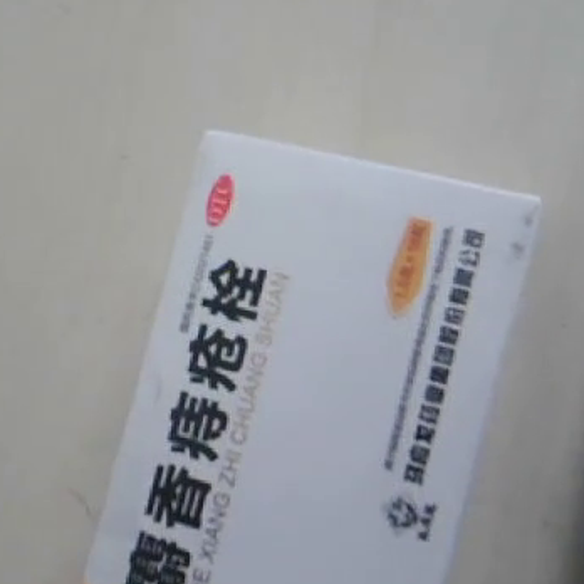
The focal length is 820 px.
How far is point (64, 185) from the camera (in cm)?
18.6
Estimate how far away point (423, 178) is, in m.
0.129
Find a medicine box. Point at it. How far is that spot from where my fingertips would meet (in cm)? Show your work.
Where the fingertips would meet: pixel (280, 496), depth ~ 12.0 cm
Medicine box: pixel (306, 467), depth ~ 12.9 cm
Ahead = object depth - fingertip depth = 12.9 - 12.0 = 0.9 cm
Right of the fingertips ~ 0.4 cm
Down from the fingertips ~ -0.2 cm
Straight-line distance = sqrt(ahead**2 + right**2 + down**2) = sqrt(0.9**2 + 0.4**2 + (-0.2)**2) = 1.0 cm
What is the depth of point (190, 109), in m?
0.181
